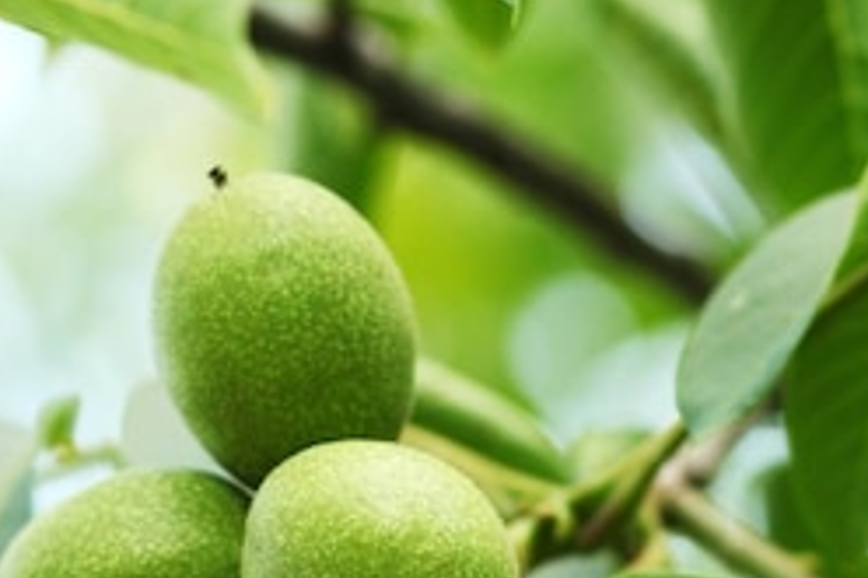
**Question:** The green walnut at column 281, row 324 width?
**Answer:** roughly 0.039 m

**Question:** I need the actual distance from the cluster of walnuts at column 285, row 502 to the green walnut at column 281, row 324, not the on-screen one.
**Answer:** roughly 0.034 m

